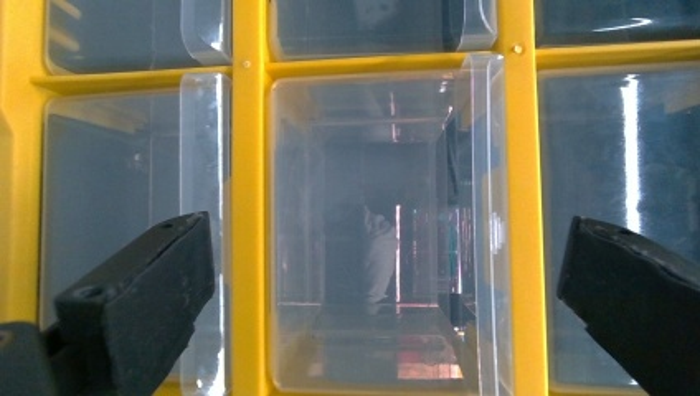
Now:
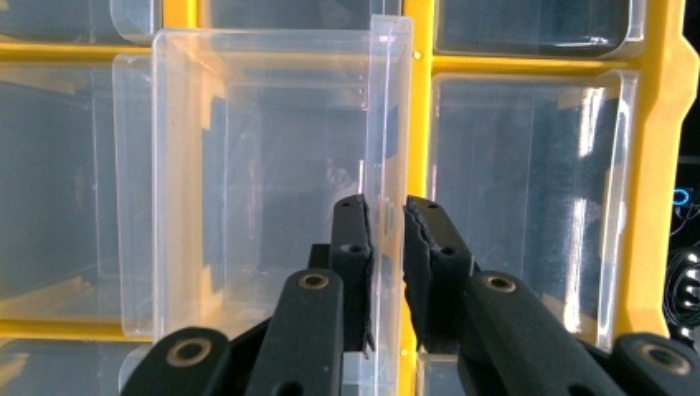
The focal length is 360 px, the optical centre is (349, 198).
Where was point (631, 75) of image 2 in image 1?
out of view
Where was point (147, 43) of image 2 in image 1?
[213, 61]
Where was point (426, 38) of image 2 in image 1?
[527, 30]
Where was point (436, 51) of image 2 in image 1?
[539, 45]
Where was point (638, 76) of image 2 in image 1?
out of view
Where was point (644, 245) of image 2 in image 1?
out of view
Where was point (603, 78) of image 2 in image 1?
out of view
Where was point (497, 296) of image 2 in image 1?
on the gripper
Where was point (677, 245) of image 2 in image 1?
out of view
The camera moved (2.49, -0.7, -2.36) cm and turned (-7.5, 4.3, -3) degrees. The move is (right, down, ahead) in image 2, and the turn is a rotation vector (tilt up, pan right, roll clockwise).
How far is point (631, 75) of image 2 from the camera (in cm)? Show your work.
Same point in image 1: out of view, so can't triangulate
Depth ≈ 14.1 cm
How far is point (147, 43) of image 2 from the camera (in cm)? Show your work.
Same point in image 1: (213, 61)
Lens distortion: small
Corrected for the turn = (213, 61) rotated by (7.5, -4.3, 3) degrees = (181, -10)
Parallax in y = -10 - 43 = -53 px
Pixels from centre = -10 - 198 = -208 px
Depth = (focal length · move down - pixels from centre · move ahead) / parallax = (360 · (-0.7) - (-208) · (-2.36)) / (-53) = (-252 - 490.88) / (-53) = -742.88 / (-53) = 14.0 cm
